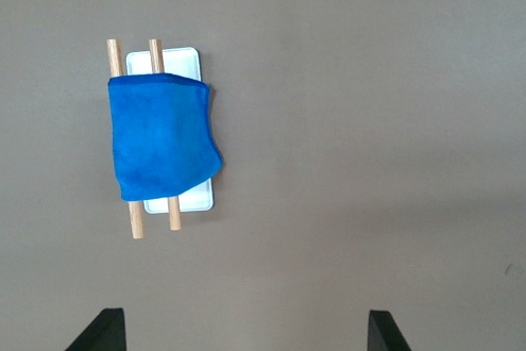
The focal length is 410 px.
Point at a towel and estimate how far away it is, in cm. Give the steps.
Position in the image: (162, 139)
Edge pixels: (155, 73), (172, 195)
Apparent size = sqrt((172 - 155)^2 + (195 - 73)^2) = 123 px
True size ≈ 15.0 cm
Distance = focal length * true size / apparent size = 410 * 15.0 / 123 = 50.0 cm
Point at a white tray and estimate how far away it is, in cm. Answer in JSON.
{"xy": [181, 62], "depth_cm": 59.6}
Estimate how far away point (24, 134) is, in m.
0.633
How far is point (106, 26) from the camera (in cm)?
60.2
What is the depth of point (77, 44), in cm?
60.8
